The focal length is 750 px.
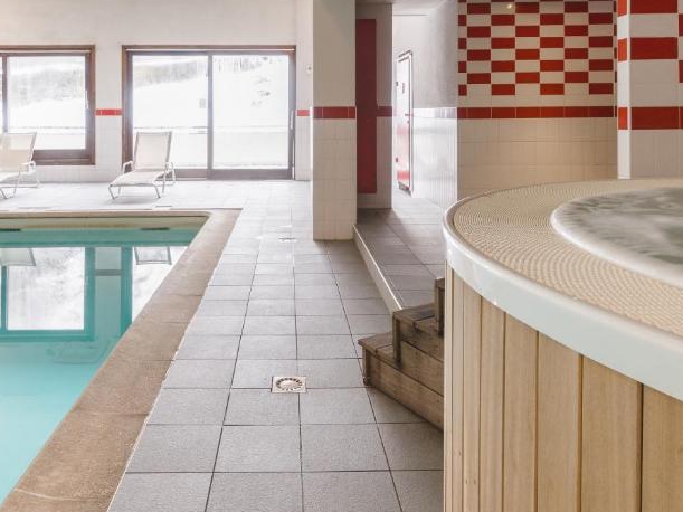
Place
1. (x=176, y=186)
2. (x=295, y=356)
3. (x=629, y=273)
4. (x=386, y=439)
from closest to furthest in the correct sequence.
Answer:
(x=629, y=273) < (x=386, y=439) < (x=295, y=356) < (x=176, y=186)

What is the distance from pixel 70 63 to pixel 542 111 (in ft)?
24.0

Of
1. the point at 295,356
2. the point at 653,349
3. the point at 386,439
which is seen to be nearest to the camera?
the point at 653,349

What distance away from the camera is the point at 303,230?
6773 mm

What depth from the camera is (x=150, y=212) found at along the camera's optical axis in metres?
7.65

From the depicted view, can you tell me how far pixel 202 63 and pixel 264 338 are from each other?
27.6 feet

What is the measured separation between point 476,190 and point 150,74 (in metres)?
6.11

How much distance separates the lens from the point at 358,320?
152 inches

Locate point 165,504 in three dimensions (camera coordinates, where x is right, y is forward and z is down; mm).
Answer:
(-472, 2029, 666)

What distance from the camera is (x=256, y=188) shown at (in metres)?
10.3

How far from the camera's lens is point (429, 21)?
26.0 feet

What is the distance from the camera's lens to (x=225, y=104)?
446 inches

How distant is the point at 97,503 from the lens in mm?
2025

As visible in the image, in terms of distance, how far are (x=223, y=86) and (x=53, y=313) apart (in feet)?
23.6

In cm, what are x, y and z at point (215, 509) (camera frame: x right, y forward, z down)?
(-34, 202, 67)

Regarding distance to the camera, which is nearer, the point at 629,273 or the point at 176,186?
the point at 629,273

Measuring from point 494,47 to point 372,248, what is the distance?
2.75m

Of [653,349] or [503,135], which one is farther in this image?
[503,135]

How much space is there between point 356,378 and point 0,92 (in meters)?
9.94

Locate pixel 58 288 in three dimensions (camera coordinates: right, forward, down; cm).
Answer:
(-203, 534, 24)

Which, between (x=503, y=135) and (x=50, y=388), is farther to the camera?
(x=503, y=135)

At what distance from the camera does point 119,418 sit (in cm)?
260

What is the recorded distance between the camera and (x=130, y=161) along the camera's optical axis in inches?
430
